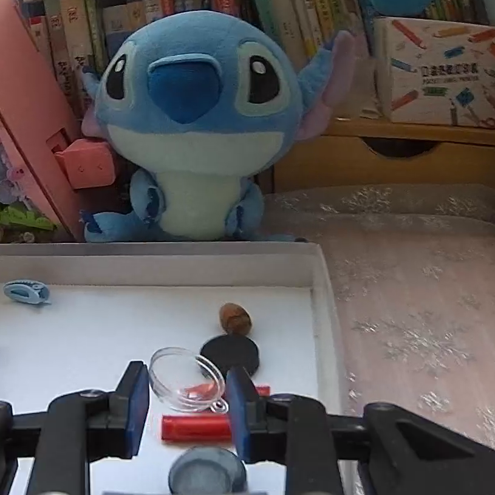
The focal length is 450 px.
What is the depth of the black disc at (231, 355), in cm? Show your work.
True span ≈ 3.0 cm
Edges: (205, 357), (259, 353)
Apparent span = √((259 - 205)² + (357 - 353)²) = 54 px
Distance = focal length × true span / apparent span = 450 × 3.0 / 54 = 25.0 cm
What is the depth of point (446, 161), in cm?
35.7
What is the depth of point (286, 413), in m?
0.093
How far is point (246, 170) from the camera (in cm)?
31.0
